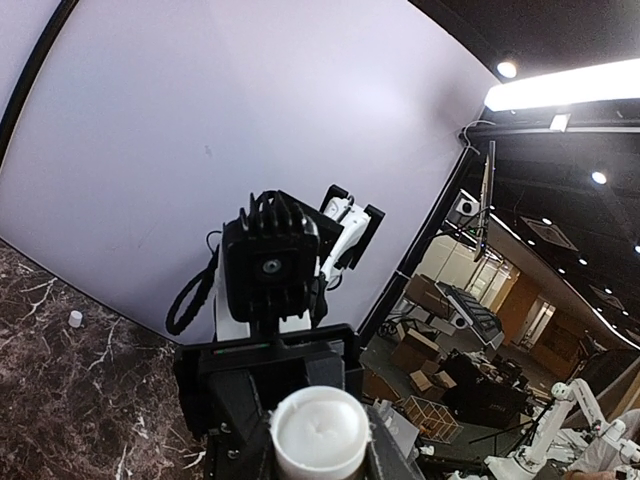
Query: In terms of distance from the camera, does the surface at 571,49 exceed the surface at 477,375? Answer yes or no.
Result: no
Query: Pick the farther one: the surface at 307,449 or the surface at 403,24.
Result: surface at 403,24
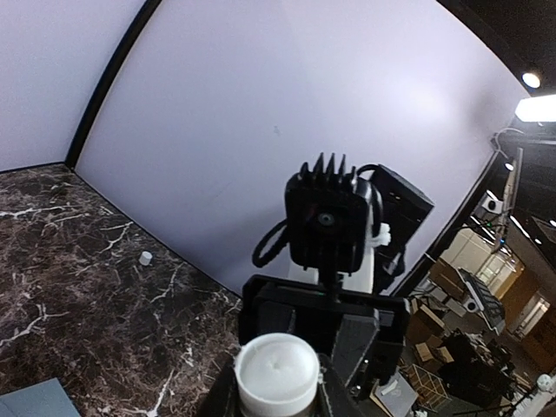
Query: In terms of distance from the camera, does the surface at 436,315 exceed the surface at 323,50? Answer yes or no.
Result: yes
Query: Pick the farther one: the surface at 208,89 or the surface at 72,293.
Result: surface at 208,89
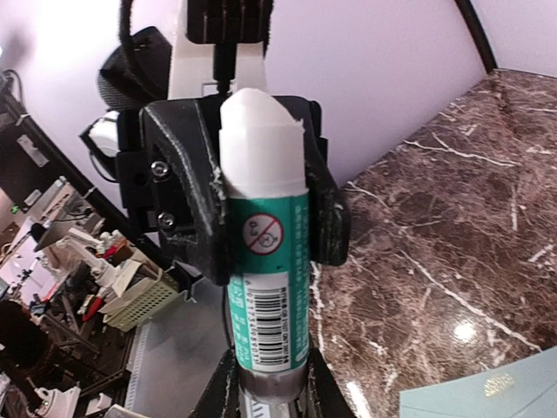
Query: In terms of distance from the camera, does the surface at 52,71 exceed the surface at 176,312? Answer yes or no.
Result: no
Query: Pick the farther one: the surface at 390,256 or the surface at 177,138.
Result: surface at 390,256
